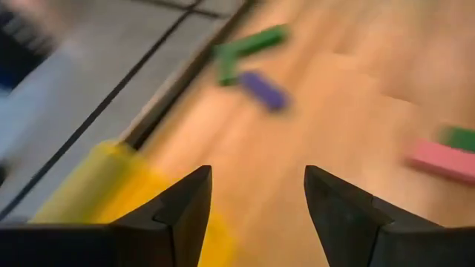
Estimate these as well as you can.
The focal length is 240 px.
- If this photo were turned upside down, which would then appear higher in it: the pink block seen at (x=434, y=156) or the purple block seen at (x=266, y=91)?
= the pink block
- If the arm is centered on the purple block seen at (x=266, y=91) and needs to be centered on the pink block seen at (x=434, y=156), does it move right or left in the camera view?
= right
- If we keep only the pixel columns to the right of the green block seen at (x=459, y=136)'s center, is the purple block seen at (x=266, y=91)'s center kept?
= no
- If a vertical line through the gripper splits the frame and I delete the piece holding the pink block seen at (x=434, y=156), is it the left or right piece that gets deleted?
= right
